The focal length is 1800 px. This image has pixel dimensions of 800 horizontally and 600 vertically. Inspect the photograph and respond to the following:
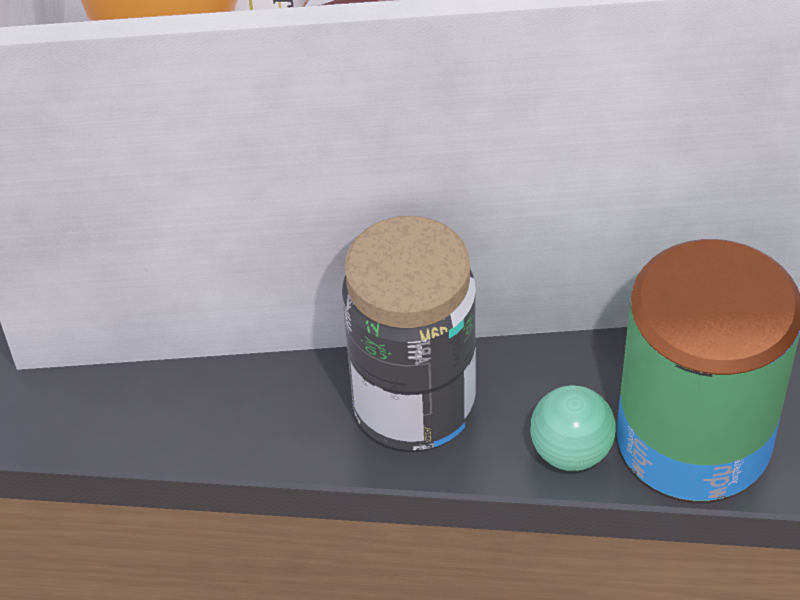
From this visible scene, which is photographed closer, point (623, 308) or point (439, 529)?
point (623, 308)

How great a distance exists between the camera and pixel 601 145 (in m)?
0.798

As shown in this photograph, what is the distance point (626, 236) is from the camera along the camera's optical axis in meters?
0.849

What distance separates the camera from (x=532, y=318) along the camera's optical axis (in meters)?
0.895

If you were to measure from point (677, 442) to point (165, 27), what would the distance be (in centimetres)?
28.9

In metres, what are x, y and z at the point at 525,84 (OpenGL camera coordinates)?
(0.053, 0.092, -0.765)

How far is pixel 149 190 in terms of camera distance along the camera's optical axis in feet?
2.636

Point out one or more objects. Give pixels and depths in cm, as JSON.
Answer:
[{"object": "jar", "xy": [410, 332], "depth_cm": 78.8}, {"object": "can", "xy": [706, 368], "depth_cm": 75.7}]

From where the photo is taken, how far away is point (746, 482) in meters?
0.834

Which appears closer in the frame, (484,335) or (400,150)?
(400,150)

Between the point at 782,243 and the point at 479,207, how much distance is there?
151 mm

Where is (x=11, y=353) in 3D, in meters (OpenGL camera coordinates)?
(-0.193, -0.027, -0.891)

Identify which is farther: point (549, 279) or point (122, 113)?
point (549, 279)

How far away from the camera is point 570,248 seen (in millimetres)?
854

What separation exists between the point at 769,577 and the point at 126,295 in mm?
1182

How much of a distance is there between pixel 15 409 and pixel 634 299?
1.034 feet

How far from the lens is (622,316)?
89.8 cm

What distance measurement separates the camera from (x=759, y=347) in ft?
2.489
